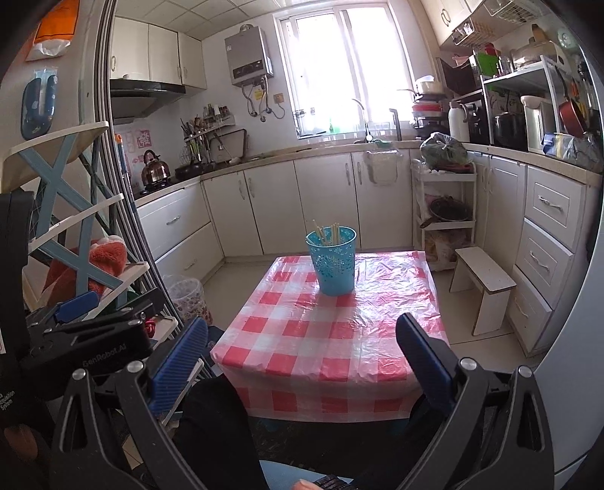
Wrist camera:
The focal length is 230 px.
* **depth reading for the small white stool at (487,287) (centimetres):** 70.4
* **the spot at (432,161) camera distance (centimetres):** 102.2
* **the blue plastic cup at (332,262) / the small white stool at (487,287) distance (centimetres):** 69.1
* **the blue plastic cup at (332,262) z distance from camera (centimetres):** 56.8
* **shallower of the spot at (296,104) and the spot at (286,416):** spot at (286,416)
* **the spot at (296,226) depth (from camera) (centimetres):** 162.6
